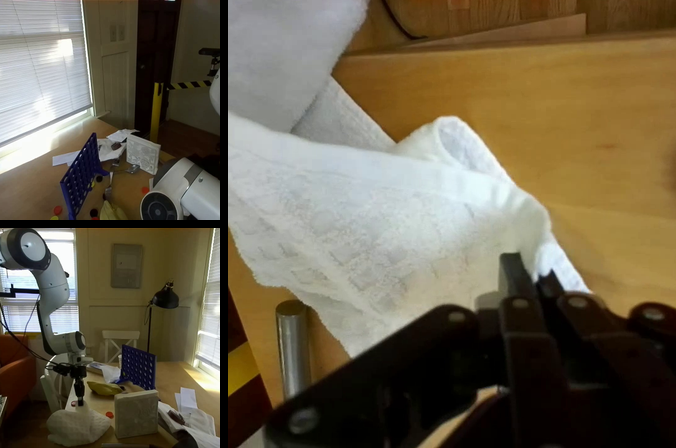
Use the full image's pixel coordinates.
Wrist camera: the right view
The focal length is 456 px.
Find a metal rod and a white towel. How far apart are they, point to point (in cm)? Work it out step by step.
Metal rod: pixel (293, 348), depth ≈ 33.8 cm
White towel: pixel (379, 230), depth ≈ 19.4 cm
Offset across the image ≈ 12.2 cm
Depth offset = 33.8 − 19.4 = 14.4 cm
Distance = √(offset across the image² + depth offset²) = √(12.2² + 14.4²) = 18.9 cm
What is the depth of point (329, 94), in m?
0.224
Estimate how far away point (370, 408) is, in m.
0.089
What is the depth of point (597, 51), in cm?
15.6
